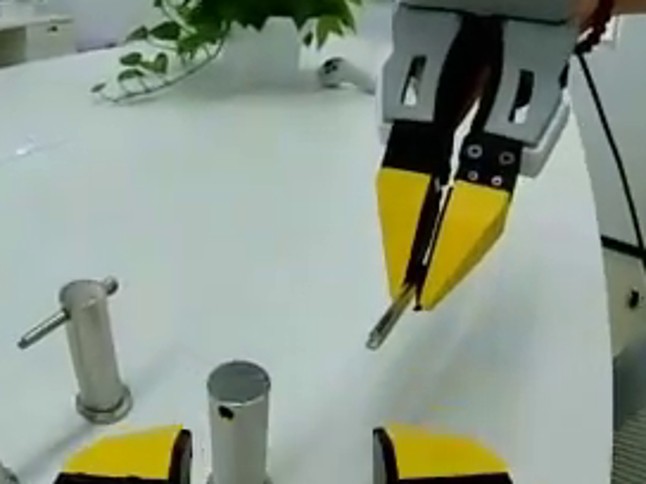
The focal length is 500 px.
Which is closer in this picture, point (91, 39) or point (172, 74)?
point (172, 74)

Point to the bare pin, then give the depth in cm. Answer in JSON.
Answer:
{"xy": [236, 437], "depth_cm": 15.1}

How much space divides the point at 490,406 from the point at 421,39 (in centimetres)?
17.7

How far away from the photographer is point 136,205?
15.39 inches

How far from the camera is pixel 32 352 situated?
0.23m

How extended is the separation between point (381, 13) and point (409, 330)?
2275 mm

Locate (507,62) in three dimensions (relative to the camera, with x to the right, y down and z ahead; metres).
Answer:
(0.075, -0.070, 0.183)

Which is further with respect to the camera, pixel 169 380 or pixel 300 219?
pixel 300 219

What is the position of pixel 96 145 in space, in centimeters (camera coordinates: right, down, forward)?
(-24.9, -10.5, 50.8)

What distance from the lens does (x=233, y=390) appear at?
0.15 meters

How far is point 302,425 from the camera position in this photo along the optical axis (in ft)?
0.71

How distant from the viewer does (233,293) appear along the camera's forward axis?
0.30m

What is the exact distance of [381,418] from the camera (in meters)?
0.23

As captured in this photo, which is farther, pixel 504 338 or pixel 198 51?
pixel 198 51

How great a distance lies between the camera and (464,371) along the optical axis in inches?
10.18

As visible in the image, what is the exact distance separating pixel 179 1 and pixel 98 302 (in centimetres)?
67.9

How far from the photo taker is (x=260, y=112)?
27.10 inches

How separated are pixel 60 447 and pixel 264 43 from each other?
28.14 inches
